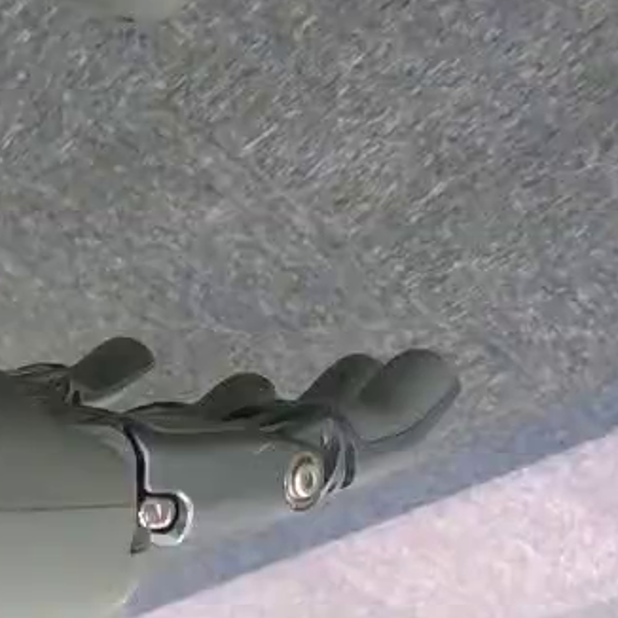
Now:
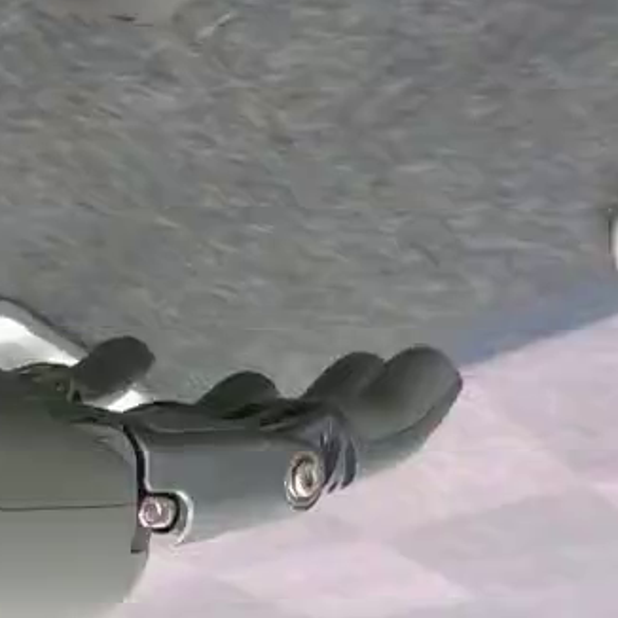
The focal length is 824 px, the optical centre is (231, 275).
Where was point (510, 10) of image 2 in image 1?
[547, 106]
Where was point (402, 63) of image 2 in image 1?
[444, 163]
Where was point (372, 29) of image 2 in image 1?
[411, 133]
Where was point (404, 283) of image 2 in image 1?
[467, 376]
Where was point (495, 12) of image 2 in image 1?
[532, 109]
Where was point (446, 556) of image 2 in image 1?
out of view
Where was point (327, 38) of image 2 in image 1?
[367, 145]
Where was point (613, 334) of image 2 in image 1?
out of view
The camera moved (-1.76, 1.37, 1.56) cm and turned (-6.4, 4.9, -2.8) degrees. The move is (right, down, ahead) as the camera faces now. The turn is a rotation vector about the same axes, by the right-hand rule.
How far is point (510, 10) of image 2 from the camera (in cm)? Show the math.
Match in image 1: (547, 106)
Lens distortion: small
Corrected for the turn = (547, 106) rotated by (6.4, -4.9, 2.8) degrees = (486, 28)
Disparity in x = 486 - 510 = -24 px
Pixels from centre = 486 - 231 = 255 px
Depth = (focal length × move right - pixels from centre × move ahead) / disparity = (824 × (-1.76) - 255 × 1.56) / (-24) = (-1450.24 - 397.8) / (-24) = -1848.04 / (-24) = 77.0 cm
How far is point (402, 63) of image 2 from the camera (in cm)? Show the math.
Match in image 1: (444, 163)
Lens distortion: small
Corrected for the turn = (444, 163) rotated by (6.4, -4.9, 2.8) degrees = (381, 79)
Disparity in x = 381 - 402 = -21 px
Pixels from centre = 381 - 231 = 150 px
Depth = (focal length × move right - pixels from centre × move ahead) / disparity = (824 × (-1.76) - 150 × 1.56) / (-21) = (-1450.24 - 234) / (-21) = -1684.24 / (-21) = 80.2 cm
